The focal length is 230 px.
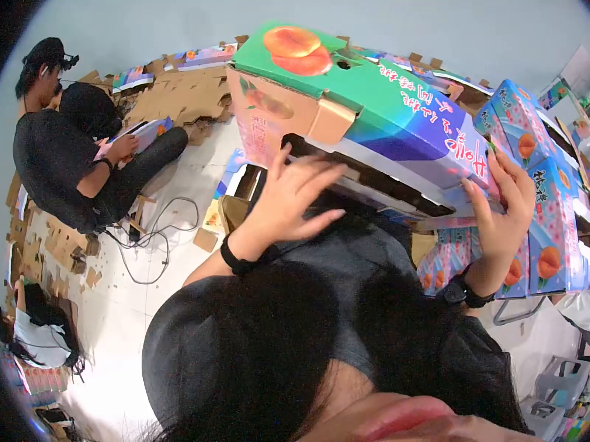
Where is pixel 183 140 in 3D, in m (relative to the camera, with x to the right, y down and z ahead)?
(-0.558, -0.390, 0.970)

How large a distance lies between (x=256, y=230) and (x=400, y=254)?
0.296 meters

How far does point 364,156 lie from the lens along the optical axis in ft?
0.814

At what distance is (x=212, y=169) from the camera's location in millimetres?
1076

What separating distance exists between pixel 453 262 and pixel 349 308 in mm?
486

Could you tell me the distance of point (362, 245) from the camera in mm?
410

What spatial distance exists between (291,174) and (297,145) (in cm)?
4.3

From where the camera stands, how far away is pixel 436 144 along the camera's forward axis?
17.9 centimetres

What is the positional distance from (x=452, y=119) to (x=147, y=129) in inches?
47.58

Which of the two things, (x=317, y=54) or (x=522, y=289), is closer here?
(x=317, y=54)

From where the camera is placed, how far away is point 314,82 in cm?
16.7

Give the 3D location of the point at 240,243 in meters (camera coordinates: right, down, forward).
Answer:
(-0.081, 0.034, 0.327)

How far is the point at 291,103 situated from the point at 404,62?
126.7 centimetres

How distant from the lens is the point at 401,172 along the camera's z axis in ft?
0.808

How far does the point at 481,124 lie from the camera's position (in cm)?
41.8

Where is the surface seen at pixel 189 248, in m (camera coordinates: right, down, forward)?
(-0.477, 0.123, 0.934)

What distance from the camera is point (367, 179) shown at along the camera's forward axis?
0.431 metres

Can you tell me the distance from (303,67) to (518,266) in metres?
0.487

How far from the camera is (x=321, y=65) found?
0.171 m

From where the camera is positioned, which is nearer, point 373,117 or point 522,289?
point 373,117
